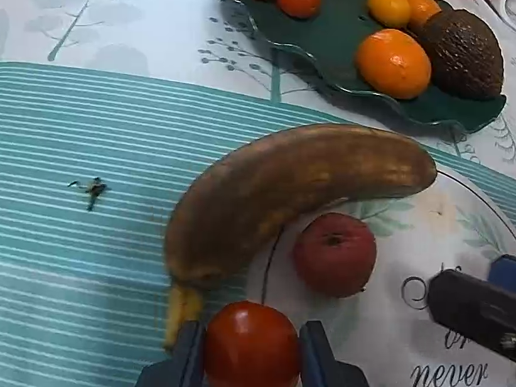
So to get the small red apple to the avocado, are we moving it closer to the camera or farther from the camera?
Farther
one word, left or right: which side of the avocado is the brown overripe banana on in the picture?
Left
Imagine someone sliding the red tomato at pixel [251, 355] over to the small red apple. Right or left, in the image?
Right
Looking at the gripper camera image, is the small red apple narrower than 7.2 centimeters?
Yes
